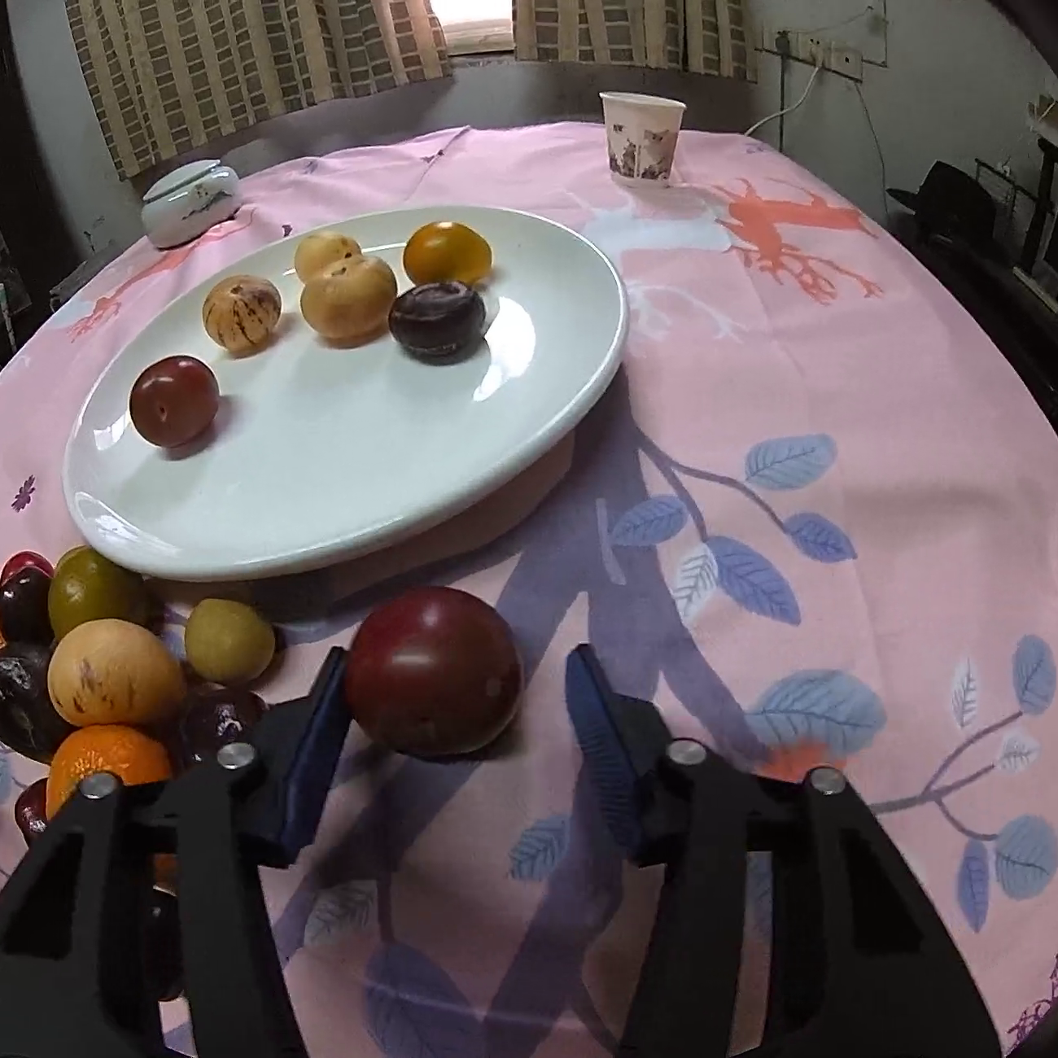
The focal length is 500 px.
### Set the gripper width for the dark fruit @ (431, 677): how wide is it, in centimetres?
3.9 centimetres or so.

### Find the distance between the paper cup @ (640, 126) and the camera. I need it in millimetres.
I'd say 280 millimetres.

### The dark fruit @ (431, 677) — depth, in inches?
I'd say 3.9 inches.

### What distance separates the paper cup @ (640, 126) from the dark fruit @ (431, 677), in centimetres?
41.9 centimetres

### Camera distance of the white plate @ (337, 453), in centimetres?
Roughly 17.8 centimetres from the viewpoint.

